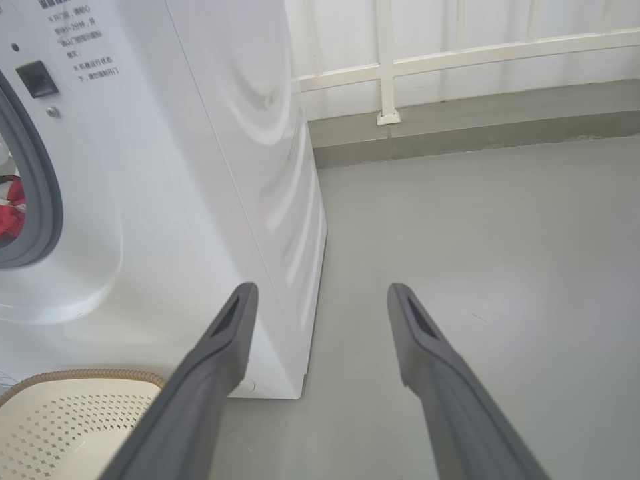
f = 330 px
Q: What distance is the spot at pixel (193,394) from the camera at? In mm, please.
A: 63
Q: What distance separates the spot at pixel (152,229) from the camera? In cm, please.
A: 26.2
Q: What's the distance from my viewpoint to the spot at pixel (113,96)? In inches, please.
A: 7.6
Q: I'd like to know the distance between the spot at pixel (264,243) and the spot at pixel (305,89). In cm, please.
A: 75.5
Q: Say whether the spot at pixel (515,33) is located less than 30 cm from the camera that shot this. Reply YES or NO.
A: NO.
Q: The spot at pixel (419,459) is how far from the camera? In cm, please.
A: 39.1
